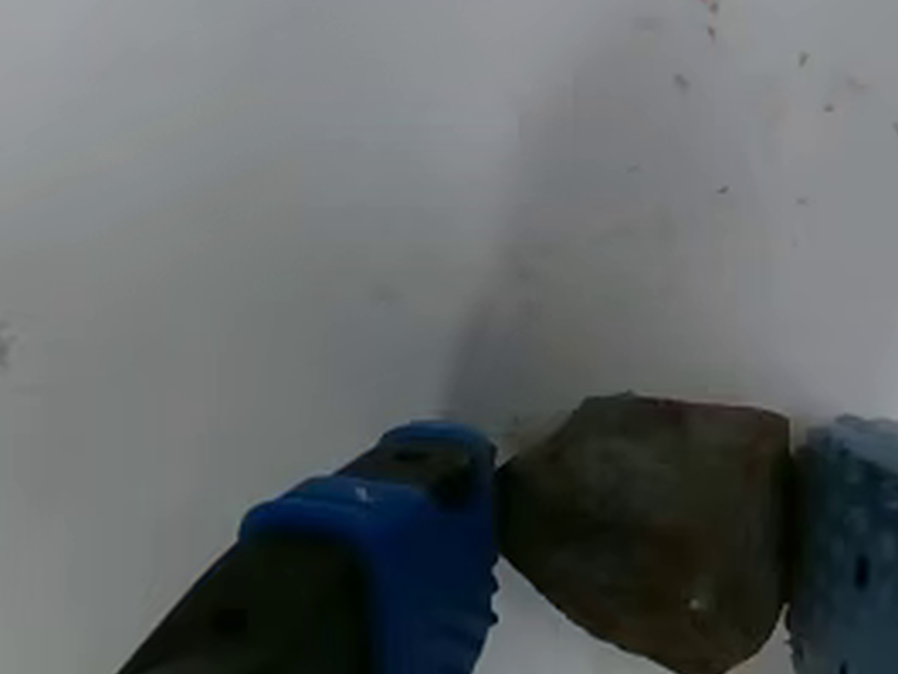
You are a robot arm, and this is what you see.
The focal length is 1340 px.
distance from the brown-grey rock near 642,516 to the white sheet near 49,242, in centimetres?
5.6 cm

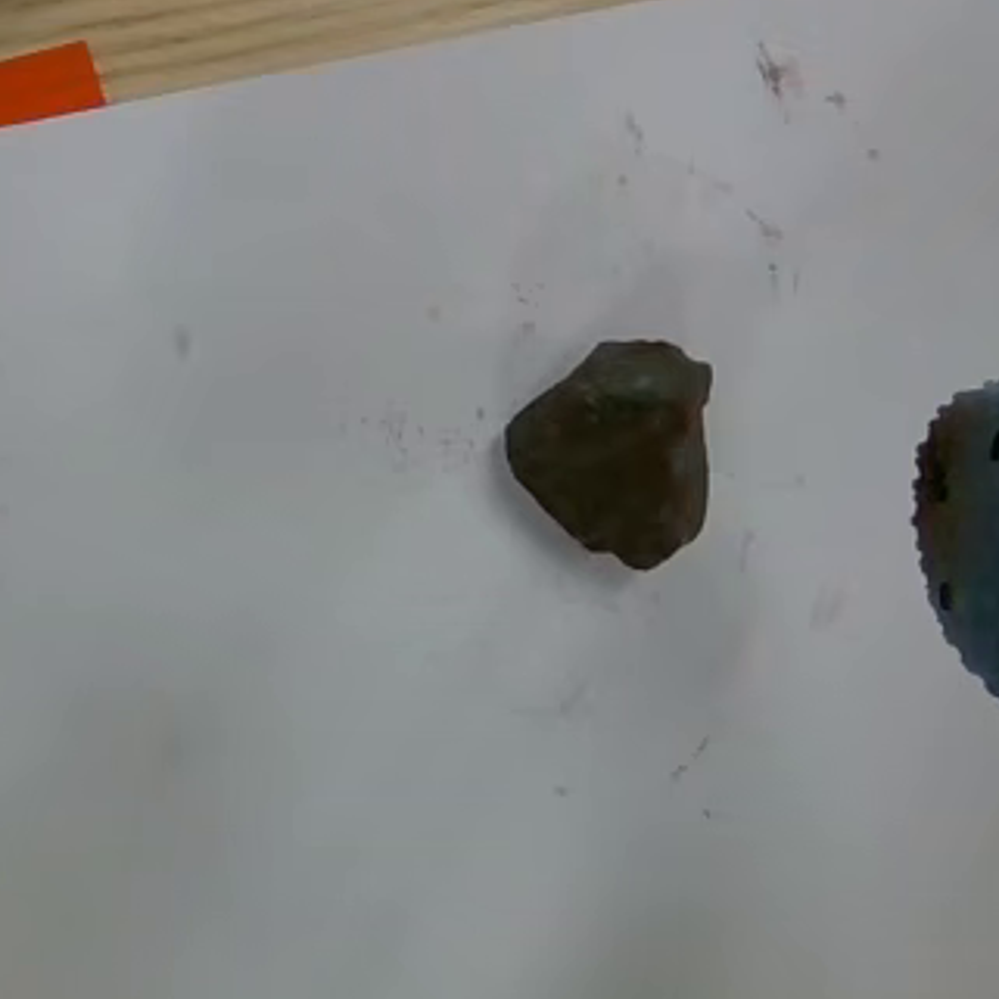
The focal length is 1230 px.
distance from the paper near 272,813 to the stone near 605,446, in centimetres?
6.6 cm

